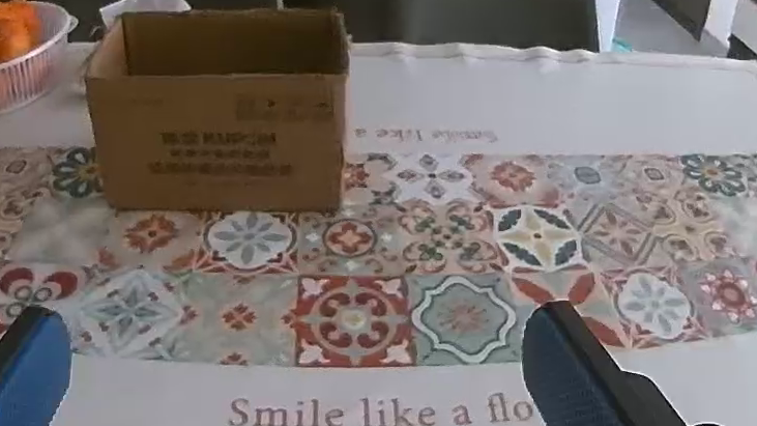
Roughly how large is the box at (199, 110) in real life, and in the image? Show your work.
Real size: about 22.8 cm
Endpoints: (88, 110), (346, 110)
Size in the image = 346 - 88 = 258 px
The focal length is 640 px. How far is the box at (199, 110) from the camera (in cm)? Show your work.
Depth = focal length * real size / size in the image = 640 * 22.8 / 258 = 56.6 cm
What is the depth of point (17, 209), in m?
0.61
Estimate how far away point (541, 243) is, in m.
0.57
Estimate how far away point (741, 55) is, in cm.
241.7
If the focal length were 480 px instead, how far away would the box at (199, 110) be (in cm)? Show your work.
Depth = focal length * real size / size in the image = 480 * 22.8 / 258 = 42.4 cm
